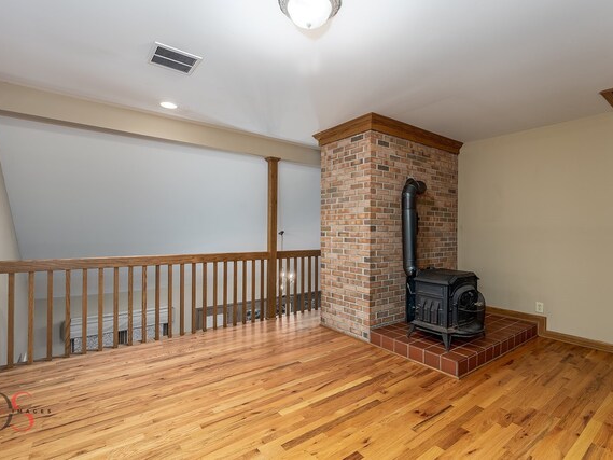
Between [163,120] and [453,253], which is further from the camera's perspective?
[453,253]

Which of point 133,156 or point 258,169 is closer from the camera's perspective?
point 133,156

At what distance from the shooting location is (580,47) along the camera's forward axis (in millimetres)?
2120

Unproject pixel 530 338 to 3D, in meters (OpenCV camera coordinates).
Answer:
(2.56, 1.24, 3.59)

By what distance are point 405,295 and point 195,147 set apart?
125 inches

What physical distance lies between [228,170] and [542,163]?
398 cm

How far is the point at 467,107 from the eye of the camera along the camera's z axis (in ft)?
10.3

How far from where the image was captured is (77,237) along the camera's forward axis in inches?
176

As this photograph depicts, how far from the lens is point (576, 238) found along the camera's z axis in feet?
11.3

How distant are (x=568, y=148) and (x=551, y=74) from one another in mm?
1446

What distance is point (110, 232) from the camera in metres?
4.59

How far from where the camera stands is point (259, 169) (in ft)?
15.5

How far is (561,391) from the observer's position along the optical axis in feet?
8.01

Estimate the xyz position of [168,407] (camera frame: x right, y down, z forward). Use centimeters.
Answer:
(-96, 124, 215)

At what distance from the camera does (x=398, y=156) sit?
366 centimetres

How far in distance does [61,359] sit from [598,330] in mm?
5420

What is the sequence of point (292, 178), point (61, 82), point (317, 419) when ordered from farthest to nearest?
point (292, 178) > point (61, 82) > point (317, 419)

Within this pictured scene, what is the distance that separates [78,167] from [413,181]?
154 inches

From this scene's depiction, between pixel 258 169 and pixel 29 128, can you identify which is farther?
pixel 258 169

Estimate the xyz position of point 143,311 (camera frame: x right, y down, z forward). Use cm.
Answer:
(-178, 89, 337)

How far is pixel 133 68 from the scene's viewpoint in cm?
244

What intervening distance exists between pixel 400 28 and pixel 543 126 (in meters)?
2.80

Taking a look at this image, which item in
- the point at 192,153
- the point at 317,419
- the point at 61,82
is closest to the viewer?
the point at 317,419
